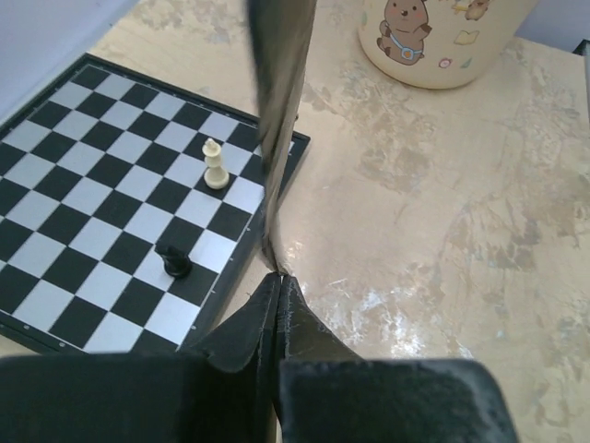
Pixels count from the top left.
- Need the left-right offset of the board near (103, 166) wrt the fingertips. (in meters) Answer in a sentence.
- To line the gripper up with the board, it needs to move 0.201 meters to the left.
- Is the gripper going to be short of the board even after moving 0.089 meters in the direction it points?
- Yes
